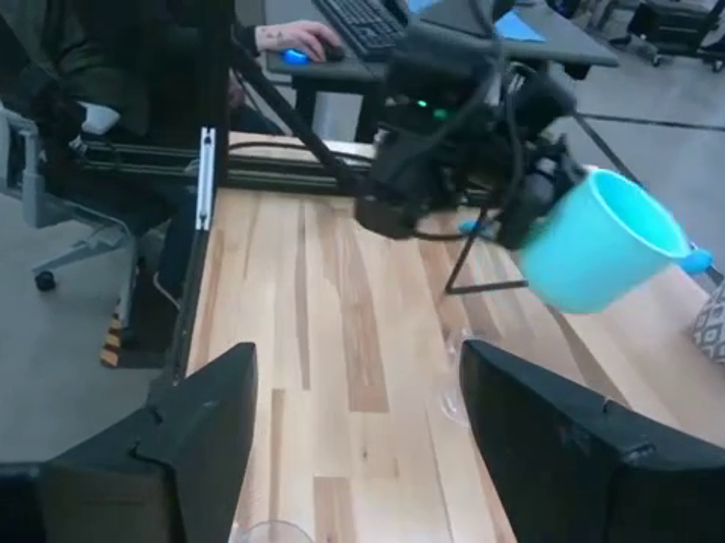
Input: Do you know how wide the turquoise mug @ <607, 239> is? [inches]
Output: 4.3 in
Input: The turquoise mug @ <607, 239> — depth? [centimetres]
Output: 34.0 cm
